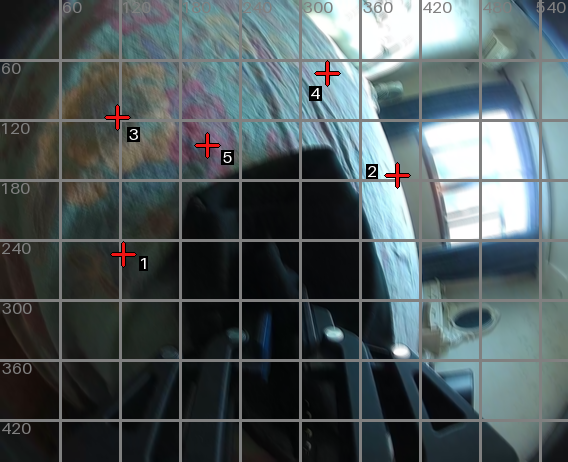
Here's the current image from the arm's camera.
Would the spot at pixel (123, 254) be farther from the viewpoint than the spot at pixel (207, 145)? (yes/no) no
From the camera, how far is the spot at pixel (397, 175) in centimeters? 122.4 centimetres
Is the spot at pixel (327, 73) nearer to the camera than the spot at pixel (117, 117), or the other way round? the spot at pixel (117, 117)
